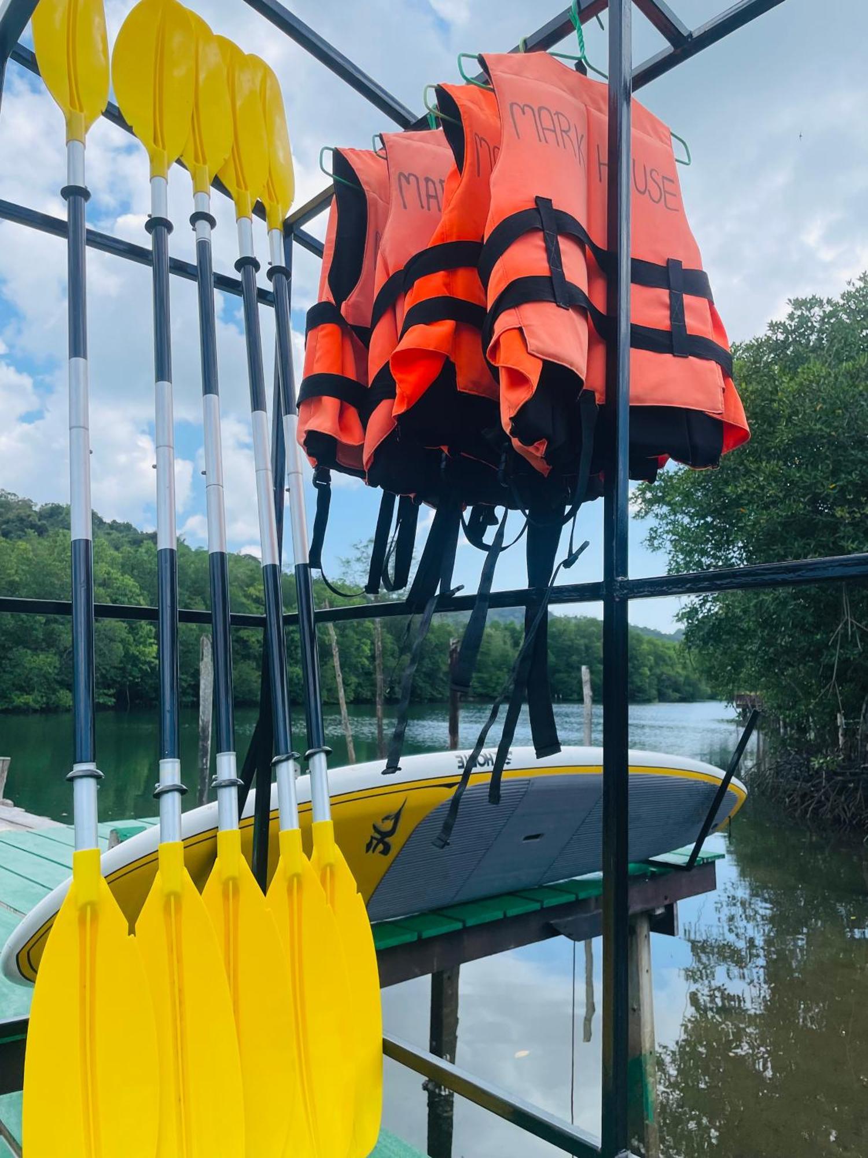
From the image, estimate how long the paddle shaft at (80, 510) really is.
1.15 m.
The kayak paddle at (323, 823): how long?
1.94 m.
